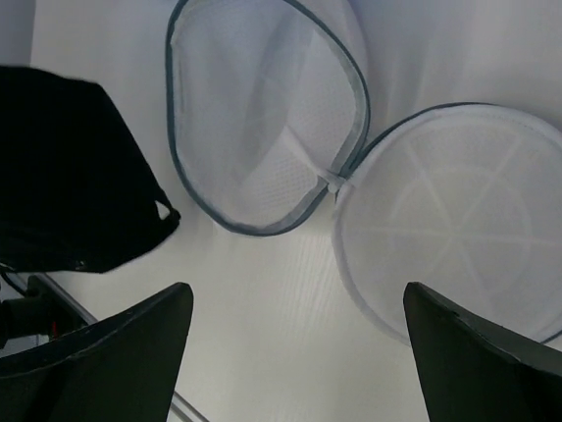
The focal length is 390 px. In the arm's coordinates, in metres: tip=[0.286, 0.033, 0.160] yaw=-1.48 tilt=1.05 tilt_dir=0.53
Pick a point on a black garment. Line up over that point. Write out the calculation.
Black garment: pixel (76, 195)
Spot straight below the gripper: (422, 273)
Gap right in the picture ≈ -0.262 m
Gap up in the picture ≈ 0.061 m
Picture right, in the arm's axes = (cos(yaw), sin(yaw)) = (cos(-1.48), sin(-1.48)) = (0.091, -0.996)
Picture up, in the arm's axes = (-sin(yaw), cos(yaw)) = (0.996, 0.091)
Move = gap right · picture right + gap up · picture up = -0.262 · (0.091, -0.996) + 0.061 · (0.996, 0.091) = (0.037, 0.267) m
Goal = tip + move = (0.286, 0.033) + (0.037, 0.267) = (0.323, 0.300) m
Length of the move = √(0.037² + 0.267²) = 0.270 m
Lined up to begin with (within 0.02 m)? 0.270 ≥ 0.02, so no
